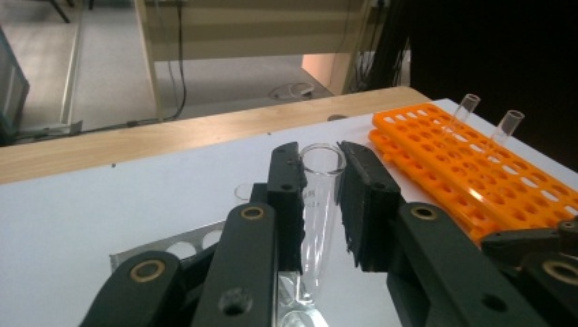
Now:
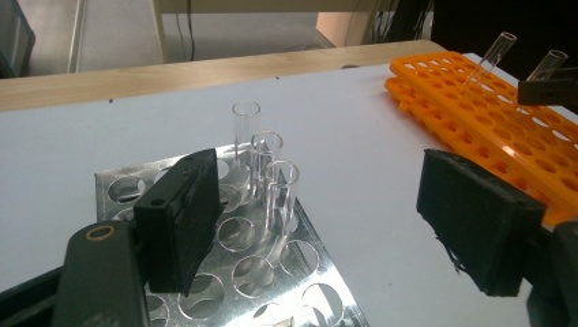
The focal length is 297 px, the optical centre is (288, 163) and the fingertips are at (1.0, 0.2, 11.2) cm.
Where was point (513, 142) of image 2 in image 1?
[486, 191]
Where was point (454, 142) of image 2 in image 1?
[434, 190]
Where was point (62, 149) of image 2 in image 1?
[68, 218]
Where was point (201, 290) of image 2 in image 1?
out of view
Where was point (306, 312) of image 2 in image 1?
out of view
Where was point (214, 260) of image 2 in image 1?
out of view
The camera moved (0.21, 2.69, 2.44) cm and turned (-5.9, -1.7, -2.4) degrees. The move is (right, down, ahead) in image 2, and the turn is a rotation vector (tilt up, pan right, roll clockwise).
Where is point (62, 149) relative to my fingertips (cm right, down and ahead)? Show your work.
Match in image 1: (68, 218)
Lens distortion: small
Corrected for the turn = (68, 218) rotated by (5.9, 1.7, 2.4) degrees = (82, 177)
Parallax in y = 177 - 149 = 28 px
Pixels from centre = 177 - 163 = 14 px
Depth = (focal length × move down - pixels from centre × move ahead) / parallax = (297 × 2.69 - 14 × 2.44) / 28 = (798.93 - 34.16) / 28 = 764.77 / 28 = 27.3 cm
Right of the camera ≈ -21.1 cm
Down from the camera ≈ -1.3 cm
Offset = (right, down, depth) - fingertips = (-21.1, -1.3, 27.3) - (1.0, 0.2, 11.2) = (-22.1, -1.5, 16.1) cm
If I closed now, would that point be between the fingertips? no
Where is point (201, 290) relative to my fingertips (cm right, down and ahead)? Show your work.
Match in image 1: out of view, so can't triangulate
Estimated depth ≈ 12.7 cm
Right of the camera = (x - centre x) × depth / focal length = (201 - 288) × 12.7 / 297 = -3.7 cm
Down from the camera = (y - centre y) × depth / focal length = (290 - 163) × 12.7 / 297 = 5.4 cm
Offset = (right, down, depth) - fingertips = (-3.7, 5.4, 12.7) - (1.0, 0.2, 11.2) = (-4.7, 5.2, 1.5) cm
If I closed now, would that point be between the fingertips? no
